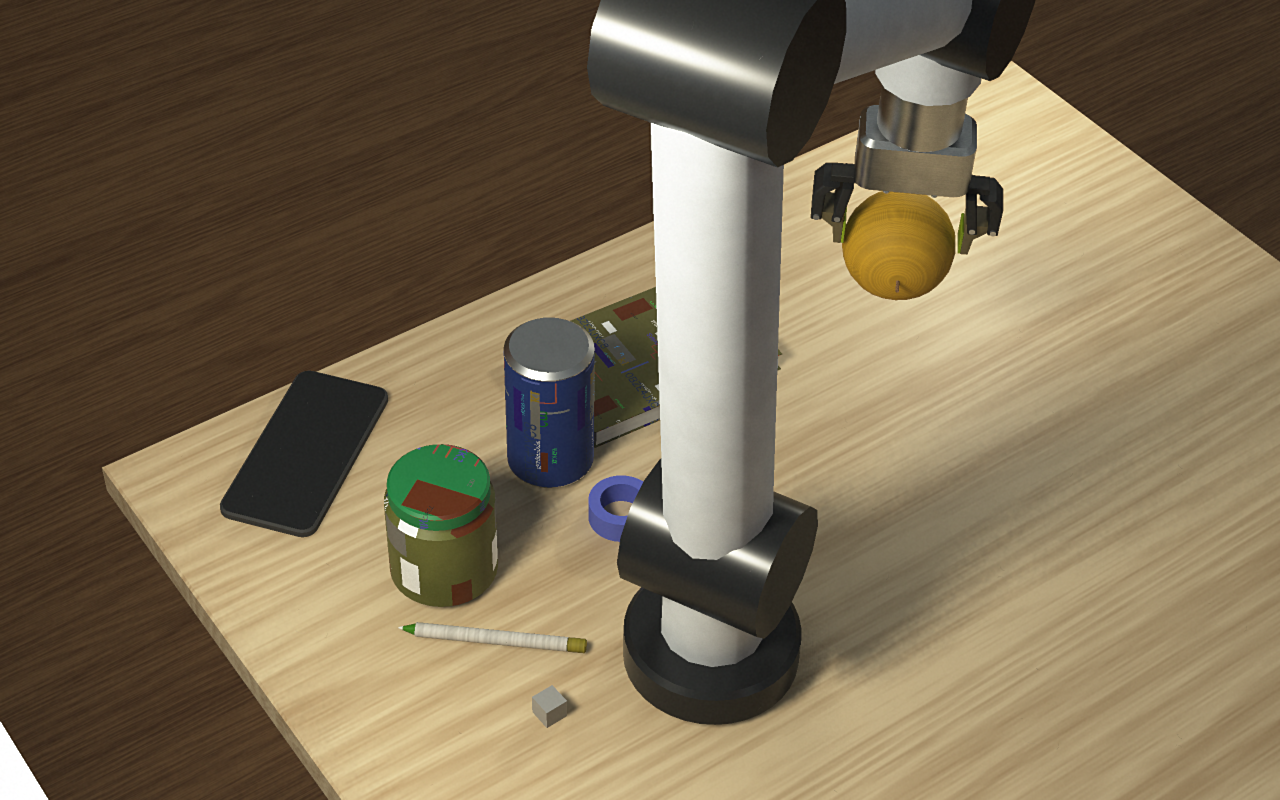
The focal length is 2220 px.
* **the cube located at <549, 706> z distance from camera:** 1.51 m
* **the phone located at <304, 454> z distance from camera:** 1.68 m
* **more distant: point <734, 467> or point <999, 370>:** point <999, 370>
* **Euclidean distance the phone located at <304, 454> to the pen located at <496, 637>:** 0.23 m
